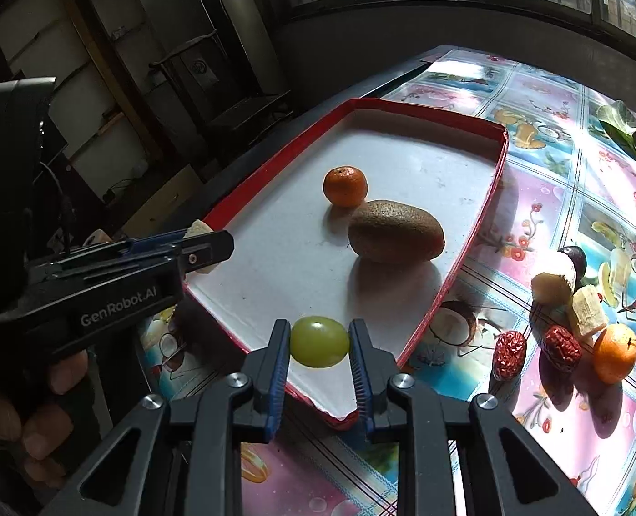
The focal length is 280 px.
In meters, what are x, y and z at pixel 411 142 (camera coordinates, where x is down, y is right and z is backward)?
(-0.122, 0.098, -0.266)

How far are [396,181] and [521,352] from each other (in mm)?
176

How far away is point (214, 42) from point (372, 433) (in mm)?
1800

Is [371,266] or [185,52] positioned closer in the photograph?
[371,266]

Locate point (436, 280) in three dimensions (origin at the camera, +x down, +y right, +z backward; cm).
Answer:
(1.5, 7.8, -17.2)

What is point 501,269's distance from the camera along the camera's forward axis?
0.163 metres

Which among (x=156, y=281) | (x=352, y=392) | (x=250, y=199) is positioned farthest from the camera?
(x=250, y=199)

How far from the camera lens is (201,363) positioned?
0.184 metres

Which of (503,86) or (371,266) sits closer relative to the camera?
(371,266)

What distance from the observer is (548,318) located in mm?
132

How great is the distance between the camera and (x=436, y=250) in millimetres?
160

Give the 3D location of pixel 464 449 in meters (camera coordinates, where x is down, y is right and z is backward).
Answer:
(0.056, 0.043, -0.060)

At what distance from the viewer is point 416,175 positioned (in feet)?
0.771

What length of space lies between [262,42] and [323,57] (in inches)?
16.34

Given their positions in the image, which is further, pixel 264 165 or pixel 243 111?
pixel 243 111

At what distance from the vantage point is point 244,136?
120.8 centimetres

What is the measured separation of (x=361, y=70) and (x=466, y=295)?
1616mm

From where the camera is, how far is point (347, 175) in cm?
21.2

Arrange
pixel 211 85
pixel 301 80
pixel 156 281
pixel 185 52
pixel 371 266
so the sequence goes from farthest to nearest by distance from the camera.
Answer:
pixel 301 80
pixel 211 85
pixel 185 52
pixel 371 266
pixel 156 281

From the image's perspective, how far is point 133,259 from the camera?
3.90 inches

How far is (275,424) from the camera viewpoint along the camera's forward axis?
0.071m

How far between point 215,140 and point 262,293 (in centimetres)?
142.1

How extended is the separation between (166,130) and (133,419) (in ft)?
5.983
